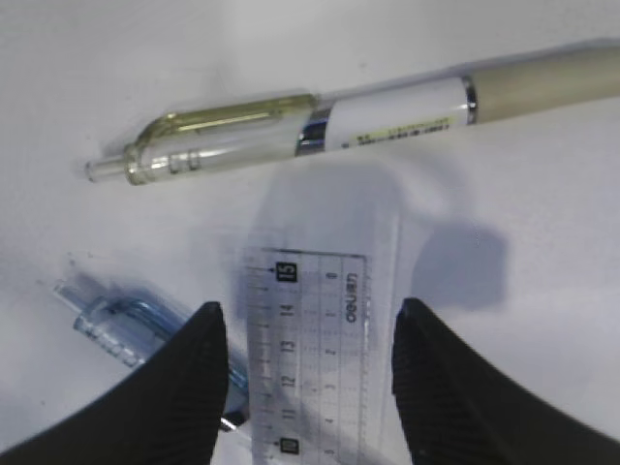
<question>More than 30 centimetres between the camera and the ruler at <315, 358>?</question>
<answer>no</answer>
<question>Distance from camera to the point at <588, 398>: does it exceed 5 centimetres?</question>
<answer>yes</answer>
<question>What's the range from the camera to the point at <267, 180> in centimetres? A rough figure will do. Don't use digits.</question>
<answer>twelve centimetres</answer>
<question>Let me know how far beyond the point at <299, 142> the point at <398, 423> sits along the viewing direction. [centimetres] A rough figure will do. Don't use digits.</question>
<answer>two centimetres</answer>
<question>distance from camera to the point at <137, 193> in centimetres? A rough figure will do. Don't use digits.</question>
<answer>thirteen centimetres</answer>
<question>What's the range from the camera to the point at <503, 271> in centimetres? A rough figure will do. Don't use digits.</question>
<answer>twelve centimetres</answer>
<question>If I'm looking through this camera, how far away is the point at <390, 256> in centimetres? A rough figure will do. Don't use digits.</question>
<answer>twelve centimetres</answer>
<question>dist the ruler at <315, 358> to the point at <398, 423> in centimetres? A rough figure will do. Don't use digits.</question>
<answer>four centimetres</answer>
